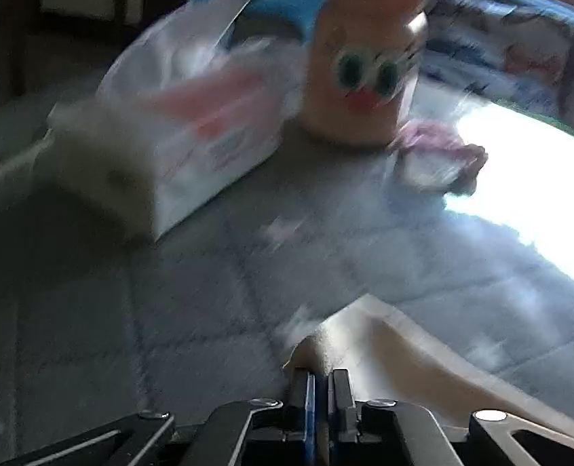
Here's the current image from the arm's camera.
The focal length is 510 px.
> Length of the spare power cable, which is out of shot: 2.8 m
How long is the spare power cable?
The spare power cable is 2.8 m long.
> Find the distance between the white tissue box seen at 175,140 and the camera. [cm] Tell me briefly.
About 25.0 cm from the camera.
> the depth at the cream garment seen at 453,379 in cm? Tell me briefly.
Roughly 18.5 cm from the viewpoint.
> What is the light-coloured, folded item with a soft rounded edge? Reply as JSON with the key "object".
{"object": "piece of cloth"}
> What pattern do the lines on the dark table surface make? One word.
grid
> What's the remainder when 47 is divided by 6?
it's 5
> In terms of distance to the camera, which is greater: the point at 24,120 or the point at 465,59? Tell me briefly.
Looks like the point at 24,120.
> If I'm looking through this camera, how far away is the point at 312,270 in cm? Answer in a sentence.
It's 26.5 cm away.
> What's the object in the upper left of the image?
a tissue box
